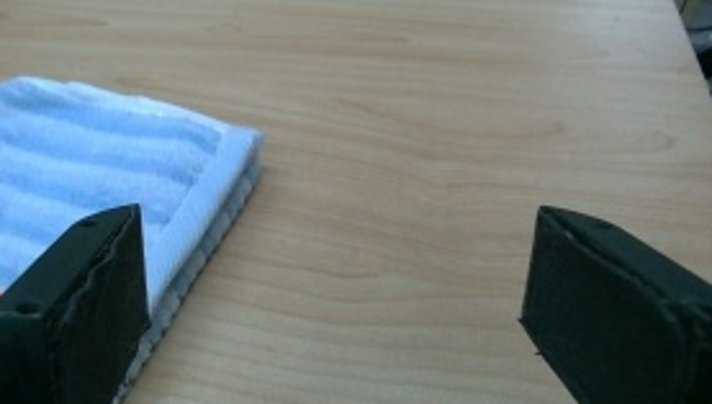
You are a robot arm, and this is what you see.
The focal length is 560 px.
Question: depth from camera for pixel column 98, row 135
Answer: 21.4 cm

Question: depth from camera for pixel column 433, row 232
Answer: 20.9 cm

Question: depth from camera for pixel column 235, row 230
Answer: 20.8 cm

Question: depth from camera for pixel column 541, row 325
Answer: 9.6 cm

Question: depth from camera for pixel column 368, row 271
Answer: 19.6 cm

